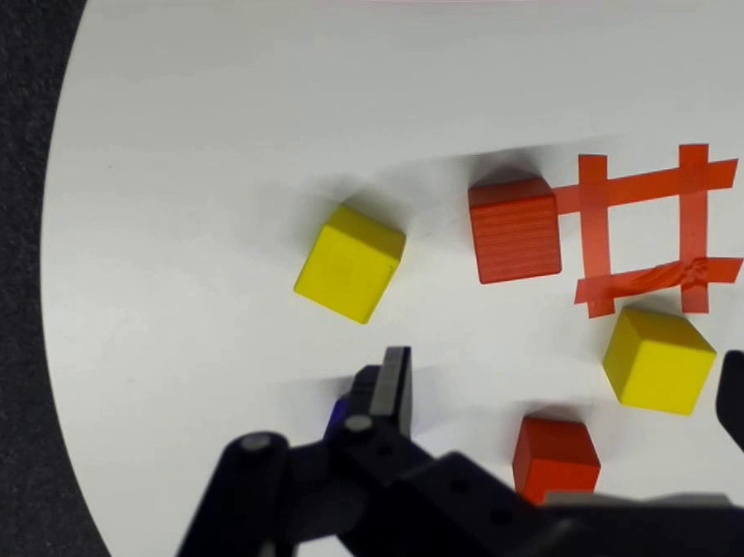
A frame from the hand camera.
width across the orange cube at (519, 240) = 4.9 cm.
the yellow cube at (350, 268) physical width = 4.9 cm.
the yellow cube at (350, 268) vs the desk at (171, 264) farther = The desk.
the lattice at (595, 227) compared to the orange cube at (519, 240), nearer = The orange cube.
